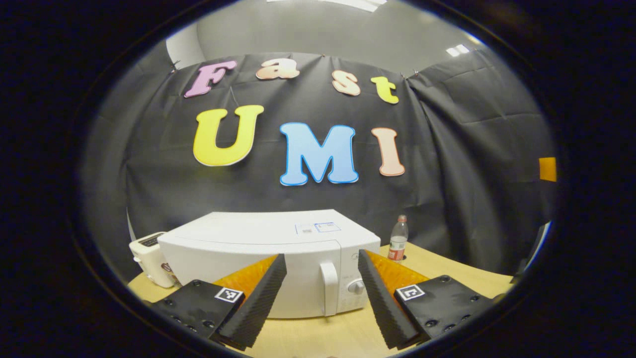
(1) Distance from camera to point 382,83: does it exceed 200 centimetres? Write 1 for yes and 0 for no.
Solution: 0
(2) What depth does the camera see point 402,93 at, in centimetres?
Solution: 91.2 centimetres
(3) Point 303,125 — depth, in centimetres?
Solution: 69.7 centimetres
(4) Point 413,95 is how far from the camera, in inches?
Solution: 36.7 inches
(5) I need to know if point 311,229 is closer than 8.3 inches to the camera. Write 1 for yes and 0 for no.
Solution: 0
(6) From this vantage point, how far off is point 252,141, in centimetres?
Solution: 63.2 centimetres
